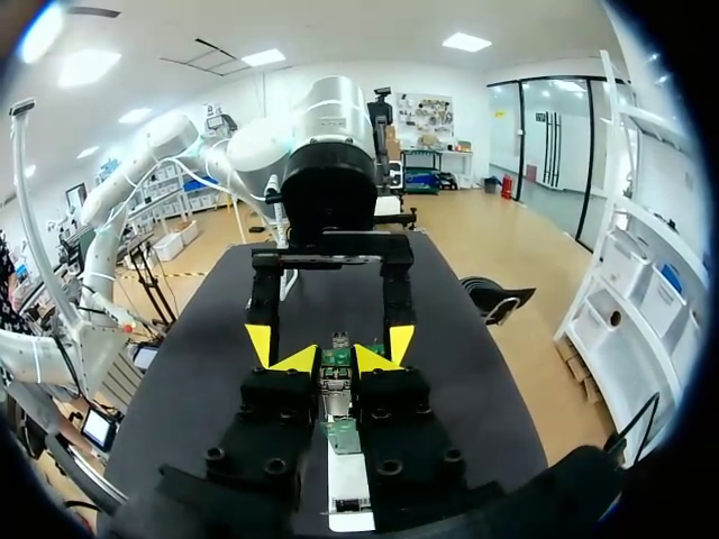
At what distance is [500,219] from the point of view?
100.17 inches

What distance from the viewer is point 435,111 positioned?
3038mm

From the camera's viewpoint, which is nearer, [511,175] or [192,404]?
[192,404]

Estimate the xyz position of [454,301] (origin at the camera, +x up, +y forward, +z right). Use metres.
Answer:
(-0.083, 0.459, 0.232)

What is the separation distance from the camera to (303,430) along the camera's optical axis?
0.197 ft

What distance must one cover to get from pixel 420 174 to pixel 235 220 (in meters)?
2.939

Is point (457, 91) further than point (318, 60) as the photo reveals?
Yes

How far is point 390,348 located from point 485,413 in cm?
24.7

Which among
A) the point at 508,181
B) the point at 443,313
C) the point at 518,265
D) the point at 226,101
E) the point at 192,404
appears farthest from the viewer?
the point at 508,181

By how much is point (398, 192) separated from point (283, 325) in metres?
3.100

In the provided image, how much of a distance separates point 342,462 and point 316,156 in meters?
0.326

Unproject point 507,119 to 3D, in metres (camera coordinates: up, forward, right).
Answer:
(2.466, 2.806, 2.808)

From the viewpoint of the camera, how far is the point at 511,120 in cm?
273.1

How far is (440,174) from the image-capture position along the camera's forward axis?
3.479 metres

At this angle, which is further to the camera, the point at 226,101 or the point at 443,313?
the point at 226,101

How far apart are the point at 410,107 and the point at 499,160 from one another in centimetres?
193.8

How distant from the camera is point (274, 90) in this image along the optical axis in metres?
2.767

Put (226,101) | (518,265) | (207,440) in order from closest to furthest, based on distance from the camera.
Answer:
(207,440) < (518,265) < (226,101)

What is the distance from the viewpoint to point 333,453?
22.6 cm

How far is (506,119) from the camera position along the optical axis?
283.3cm

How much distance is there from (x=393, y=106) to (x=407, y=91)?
1.162 ft

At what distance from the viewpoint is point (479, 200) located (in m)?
3.203

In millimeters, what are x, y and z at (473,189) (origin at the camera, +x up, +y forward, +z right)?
(1338, 3735, 2359)
